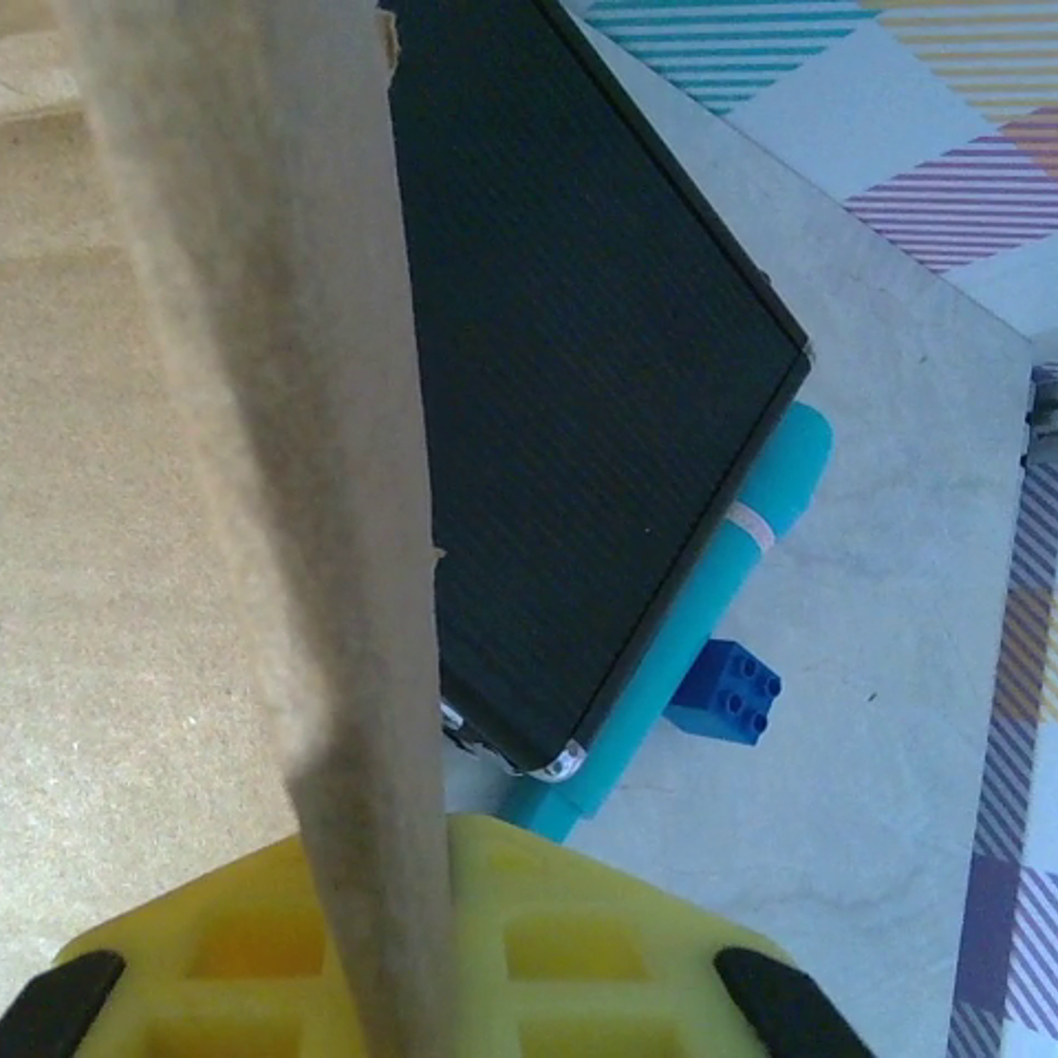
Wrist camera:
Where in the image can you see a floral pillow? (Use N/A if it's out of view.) N/A
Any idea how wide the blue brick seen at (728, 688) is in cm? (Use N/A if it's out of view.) 3.8 cm
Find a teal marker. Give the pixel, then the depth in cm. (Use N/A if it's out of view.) (743, 552), 35.2 cm
